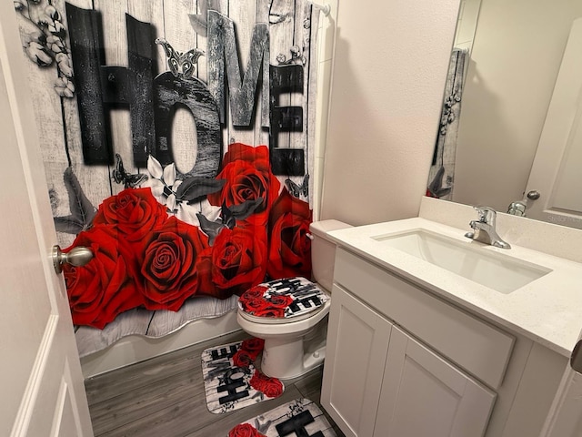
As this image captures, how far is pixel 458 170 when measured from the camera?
116cm

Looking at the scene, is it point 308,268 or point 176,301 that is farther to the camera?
point 308,268

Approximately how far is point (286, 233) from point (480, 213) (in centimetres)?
101

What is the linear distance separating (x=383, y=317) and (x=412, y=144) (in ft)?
2.56

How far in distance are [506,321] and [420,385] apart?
34 centimetres

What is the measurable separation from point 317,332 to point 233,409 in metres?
0.61

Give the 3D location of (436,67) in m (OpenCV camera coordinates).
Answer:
(0.59, -0.61, 1.13)

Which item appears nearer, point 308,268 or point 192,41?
point 192,41

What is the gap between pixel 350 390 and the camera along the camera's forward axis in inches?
40.7

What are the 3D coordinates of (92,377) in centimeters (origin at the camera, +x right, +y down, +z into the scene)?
(-100, 80, 141)

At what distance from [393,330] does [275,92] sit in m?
1.25

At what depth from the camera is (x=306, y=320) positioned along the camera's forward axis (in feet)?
4.29

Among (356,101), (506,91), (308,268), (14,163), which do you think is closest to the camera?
(14,163)

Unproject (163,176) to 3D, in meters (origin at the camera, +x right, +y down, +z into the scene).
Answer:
(-0.59, -0.20, 1.30)

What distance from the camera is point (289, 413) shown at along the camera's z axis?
1271 mm

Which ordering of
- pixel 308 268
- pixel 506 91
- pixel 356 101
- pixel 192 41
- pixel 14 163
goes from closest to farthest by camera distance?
1. pixel 14 163
2. pixel 506 91
3. pixel 192 41
4. pixel 356 101
5. pixel 308 268

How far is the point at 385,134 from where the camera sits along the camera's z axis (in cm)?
134

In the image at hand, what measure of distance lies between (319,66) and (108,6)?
3.37 ft

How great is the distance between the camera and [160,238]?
136 cm

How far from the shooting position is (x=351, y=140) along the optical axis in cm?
152

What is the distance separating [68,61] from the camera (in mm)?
1041

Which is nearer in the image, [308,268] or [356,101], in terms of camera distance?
[356,101]

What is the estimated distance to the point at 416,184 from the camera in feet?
4.12
